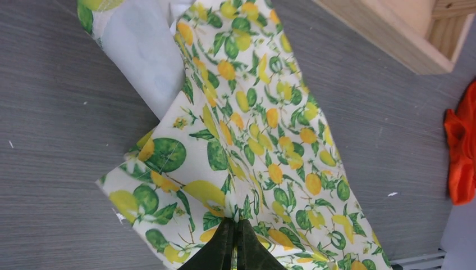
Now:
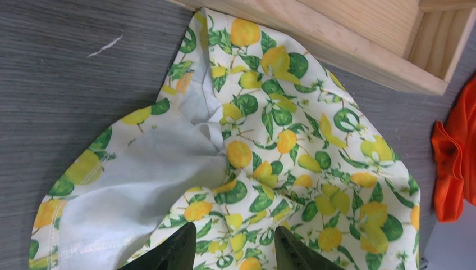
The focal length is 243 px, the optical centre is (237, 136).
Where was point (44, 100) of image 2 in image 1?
out of view
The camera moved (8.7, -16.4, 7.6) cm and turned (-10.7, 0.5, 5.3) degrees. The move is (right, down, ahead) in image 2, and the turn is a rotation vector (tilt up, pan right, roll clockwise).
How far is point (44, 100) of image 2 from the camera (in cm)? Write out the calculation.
Match in image 1: out of view, so can't triangulate
Depth by eye ≈ 14.9 cm
